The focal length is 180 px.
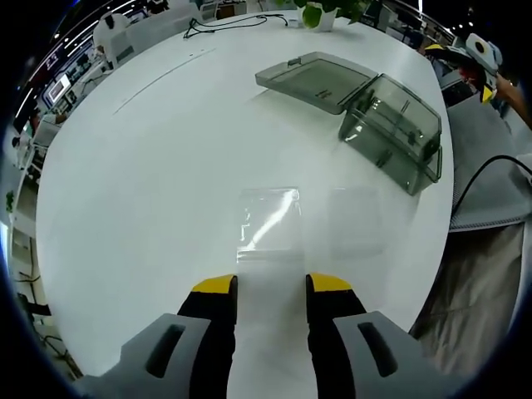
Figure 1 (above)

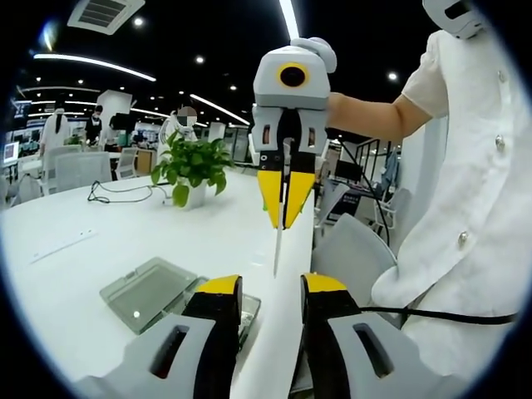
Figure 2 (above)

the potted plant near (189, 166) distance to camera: 602 mm
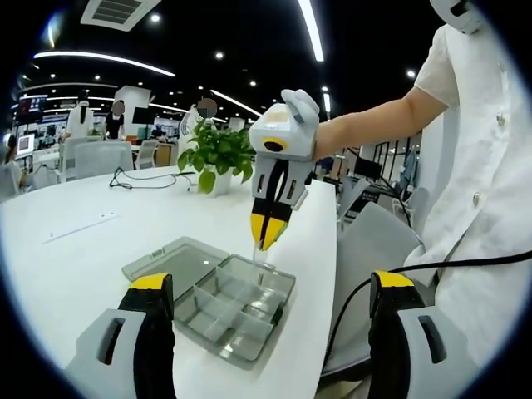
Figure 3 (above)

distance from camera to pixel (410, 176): 2035 mm
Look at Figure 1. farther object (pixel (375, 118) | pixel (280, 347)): pixel (375, 118)
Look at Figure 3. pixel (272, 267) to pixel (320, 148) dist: 201 mm
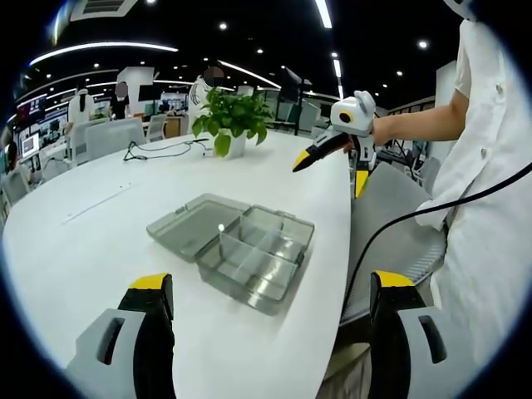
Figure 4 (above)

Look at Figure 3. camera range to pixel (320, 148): 238 mm
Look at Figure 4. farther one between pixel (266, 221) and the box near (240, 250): pixel (266, 221)
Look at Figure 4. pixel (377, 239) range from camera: 268 mm
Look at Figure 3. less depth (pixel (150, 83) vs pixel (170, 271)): pixel (170, 271)
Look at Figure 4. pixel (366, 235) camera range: 309 mm
